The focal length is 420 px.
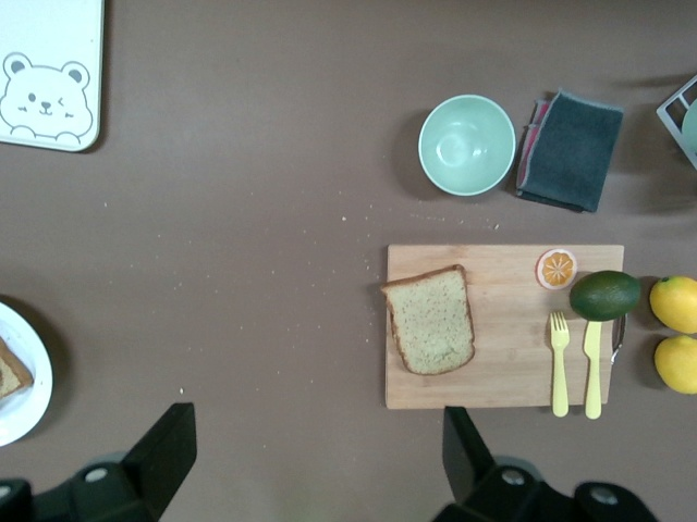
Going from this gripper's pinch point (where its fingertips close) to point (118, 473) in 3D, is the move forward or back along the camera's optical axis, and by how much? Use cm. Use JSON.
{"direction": "back", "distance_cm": 5.7}

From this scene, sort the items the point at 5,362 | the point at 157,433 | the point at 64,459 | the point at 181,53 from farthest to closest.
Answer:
the point at 64,459 → the point at 5,362 → the point at 181,53 → the point at 157,433

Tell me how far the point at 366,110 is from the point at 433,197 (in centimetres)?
14.7

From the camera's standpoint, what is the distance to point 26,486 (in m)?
0.109

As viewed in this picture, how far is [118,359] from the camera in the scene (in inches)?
23.52

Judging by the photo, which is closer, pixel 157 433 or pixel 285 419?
pixel 157 433

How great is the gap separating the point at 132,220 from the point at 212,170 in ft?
0.427

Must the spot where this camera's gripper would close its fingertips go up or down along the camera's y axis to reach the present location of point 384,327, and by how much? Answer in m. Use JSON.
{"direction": "down", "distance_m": 0.033}

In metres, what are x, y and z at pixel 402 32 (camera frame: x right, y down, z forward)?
(0.066, -0.298, 0.539)

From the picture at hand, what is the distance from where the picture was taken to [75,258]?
573 mm

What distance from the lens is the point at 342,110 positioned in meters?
0.553

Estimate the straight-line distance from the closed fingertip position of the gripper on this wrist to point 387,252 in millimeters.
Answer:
432

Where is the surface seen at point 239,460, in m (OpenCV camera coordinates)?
(-0.168, 0.296, 0.627)

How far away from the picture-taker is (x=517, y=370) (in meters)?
0.602

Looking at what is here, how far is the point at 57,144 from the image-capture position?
21.40 inches

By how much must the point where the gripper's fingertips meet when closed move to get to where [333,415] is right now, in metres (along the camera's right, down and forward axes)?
(-0.015, 0.166, 0.457)

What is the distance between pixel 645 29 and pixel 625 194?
212 millimetres

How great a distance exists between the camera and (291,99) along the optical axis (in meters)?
0.549

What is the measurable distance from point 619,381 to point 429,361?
0.979 ft

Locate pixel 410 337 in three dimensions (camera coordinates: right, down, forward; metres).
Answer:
(0.079, 0.101, 0.570)

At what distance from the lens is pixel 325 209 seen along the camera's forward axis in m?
0.572

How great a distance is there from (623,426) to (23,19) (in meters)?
0.997

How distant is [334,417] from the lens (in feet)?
2.036

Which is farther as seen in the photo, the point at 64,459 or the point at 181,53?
the point at 64,459

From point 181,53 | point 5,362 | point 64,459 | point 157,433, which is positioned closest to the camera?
point 157,433

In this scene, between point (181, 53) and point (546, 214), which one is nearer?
point (181, 53)

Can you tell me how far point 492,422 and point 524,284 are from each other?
217 mm
